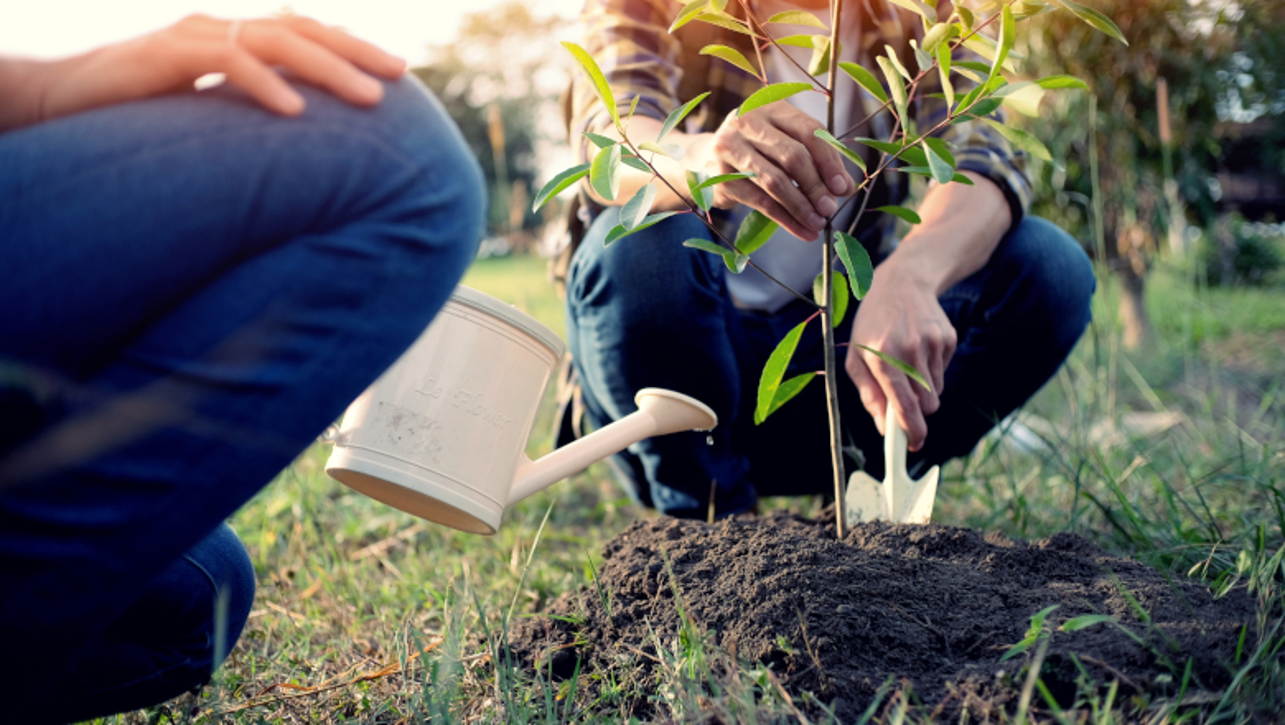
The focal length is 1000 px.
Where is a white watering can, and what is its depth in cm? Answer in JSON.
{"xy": [478, 419], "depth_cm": 86.8}
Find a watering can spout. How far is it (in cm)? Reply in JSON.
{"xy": [613, 439], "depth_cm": 90.9}
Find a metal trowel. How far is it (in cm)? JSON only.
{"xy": [892, 486], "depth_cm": 97.9}
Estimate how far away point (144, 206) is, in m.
0.603
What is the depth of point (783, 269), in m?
1.232
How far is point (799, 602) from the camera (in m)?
0.781
